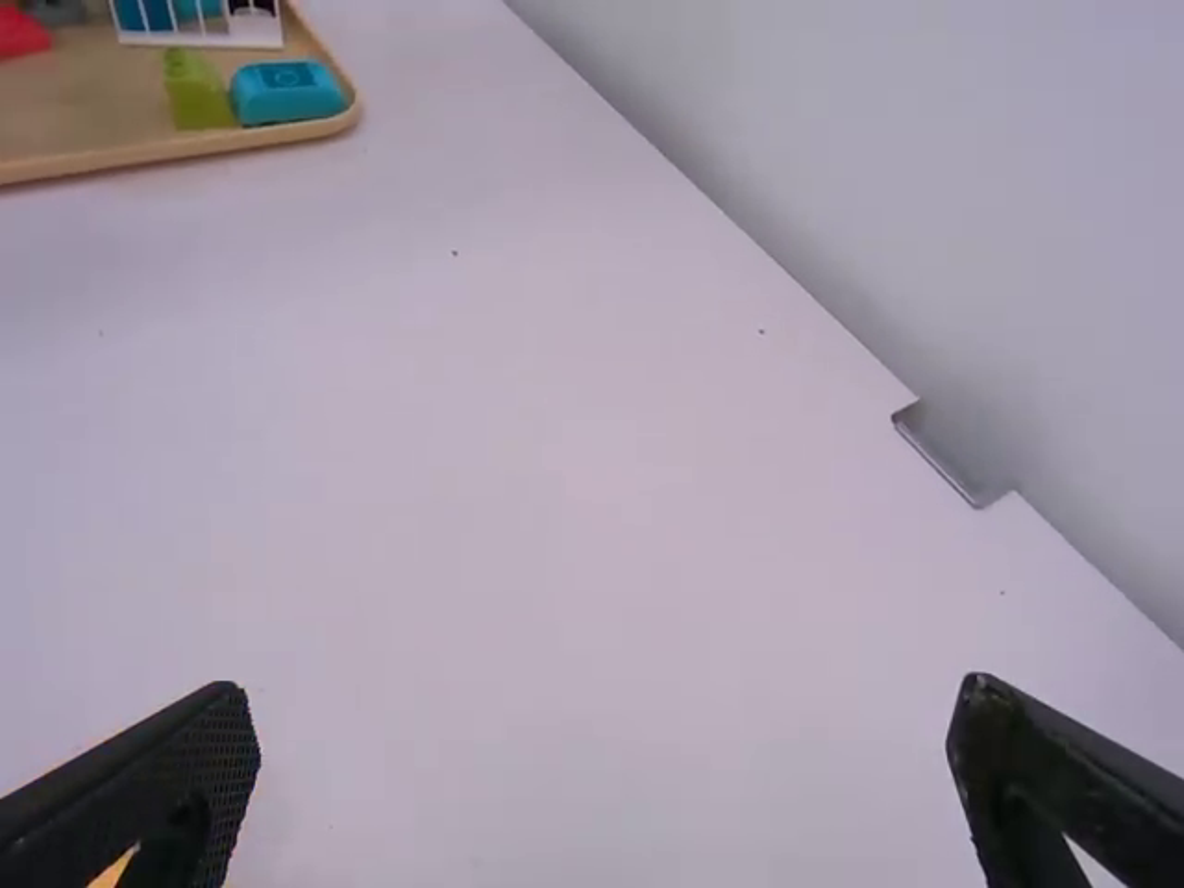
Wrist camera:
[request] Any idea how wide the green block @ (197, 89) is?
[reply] 3.2 cm
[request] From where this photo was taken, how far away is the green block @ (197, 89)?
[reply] 40.3 cm
